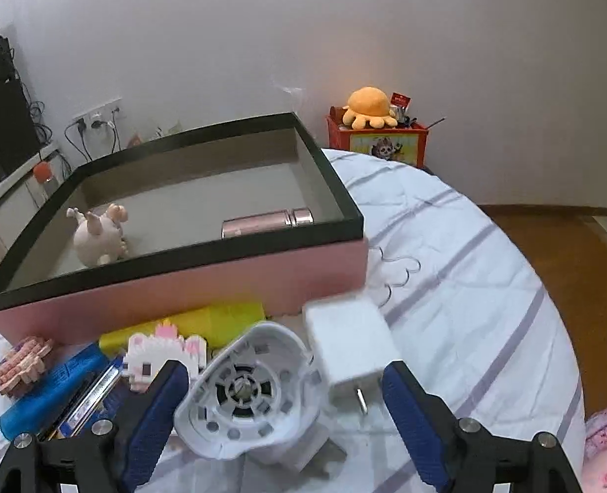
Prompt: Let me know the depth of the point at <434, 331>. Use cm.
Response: 16 cm

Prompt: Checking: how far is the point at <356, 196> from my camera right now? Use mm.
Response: 276 mm

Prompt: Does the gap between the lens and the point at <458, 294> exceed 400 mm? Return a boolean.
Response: False

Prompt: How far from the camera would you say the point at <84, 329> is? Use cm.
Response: 16 cm

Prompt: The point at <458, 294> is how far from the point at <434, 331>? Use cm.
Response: 4 cm

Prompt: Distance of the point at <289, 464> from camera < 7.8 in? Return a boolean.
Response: True

